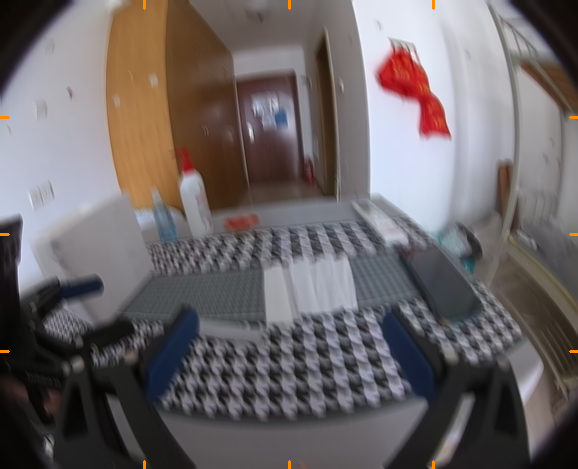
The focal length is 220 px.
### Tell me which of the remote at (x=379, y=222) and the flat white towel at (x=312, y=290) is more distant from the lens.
remote

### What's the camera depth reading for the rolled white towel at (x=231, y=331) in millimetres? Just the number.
228

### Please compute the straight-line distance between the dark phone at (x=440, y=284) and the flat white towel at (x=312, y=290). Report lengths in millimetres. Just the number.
178

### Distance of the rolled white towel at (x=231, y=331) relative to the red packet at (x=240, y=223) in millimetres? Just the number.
276

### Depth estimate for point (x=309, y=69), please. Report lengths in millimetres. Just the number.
2495

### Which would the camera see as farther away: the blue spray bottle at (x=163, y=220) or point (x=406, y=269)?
blue spray bottle at (x=163, y=220)

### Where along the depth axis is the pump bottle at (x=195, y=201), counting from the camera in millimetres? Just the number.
421

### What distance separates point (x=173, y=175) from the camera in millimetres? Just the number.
1354

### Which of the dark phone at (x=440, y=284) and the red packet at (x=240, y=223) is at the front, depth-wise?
dark phone

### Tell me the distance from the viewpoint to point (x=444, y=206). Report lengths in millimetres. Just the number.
1398

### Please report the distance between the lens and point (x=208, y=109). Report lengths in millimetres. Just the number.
1899

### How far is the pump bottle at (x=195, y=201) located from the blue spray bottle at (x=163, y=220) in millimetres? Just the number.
120

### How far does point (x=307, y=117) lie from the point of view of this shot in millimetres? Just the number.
3330

